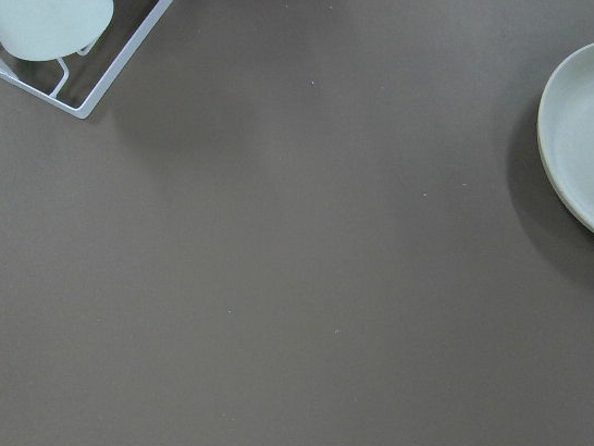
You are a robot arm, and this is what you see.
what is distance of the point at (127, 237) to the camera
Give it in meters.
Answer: ~0.385 meters
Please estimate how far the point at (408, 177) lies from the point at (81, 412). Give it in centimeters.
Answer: ~29.9 centimeters
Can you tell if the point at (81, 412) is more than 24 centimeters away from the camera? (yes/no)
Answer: Yes
